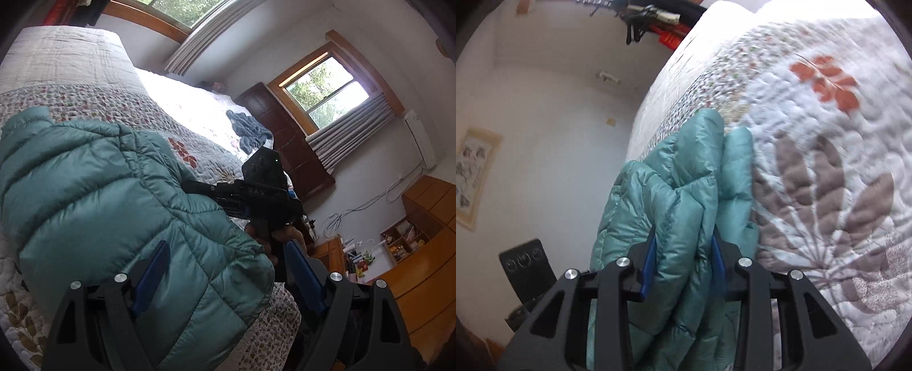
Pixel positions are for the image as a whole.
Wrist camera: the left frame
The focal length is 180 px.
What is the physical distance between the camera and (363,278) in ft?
4.96

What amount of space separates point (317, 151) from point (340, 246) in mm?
1243

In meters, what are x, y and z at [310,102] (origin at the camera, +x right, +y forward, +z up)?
(1.182, 2.062, 1.322)

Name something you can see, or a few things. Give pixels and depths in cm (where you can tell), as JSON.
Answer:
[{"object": "dark wooden cabinet", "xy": [288, 137], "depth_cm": 212.0}, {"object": "white quilted floral bedspread", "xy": [94, 94], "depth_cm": 25.3}, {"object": "wood-framed window", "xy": [328, 89]}]

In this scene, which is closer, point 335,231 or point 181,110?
point 181,110

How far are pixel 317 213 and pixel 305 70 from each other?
2.14 metres

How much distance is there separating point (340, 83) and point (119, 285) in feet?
9.39

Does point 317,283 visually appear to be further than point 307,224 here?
No

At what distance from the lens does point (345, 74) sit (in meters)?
1.64

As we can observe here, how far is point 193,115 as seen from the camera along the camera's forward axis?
1.23 m

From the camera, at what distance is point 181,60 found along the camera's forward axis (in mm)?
1488

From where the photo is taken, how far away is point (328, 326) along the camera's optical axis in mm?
41

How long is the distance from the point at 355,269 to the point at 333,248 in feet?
1.61

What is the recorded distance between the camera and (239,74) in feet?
7.58

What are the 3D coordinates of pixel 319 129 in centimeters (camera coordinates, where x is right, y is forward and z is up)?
(124.5, 205.8, 89.1)

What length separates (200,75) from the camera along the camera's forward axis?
2.02 meters

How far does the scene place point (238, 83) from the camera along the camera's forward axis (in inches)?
92.91

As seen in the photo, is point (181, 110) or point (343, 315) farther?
point (181, 110)
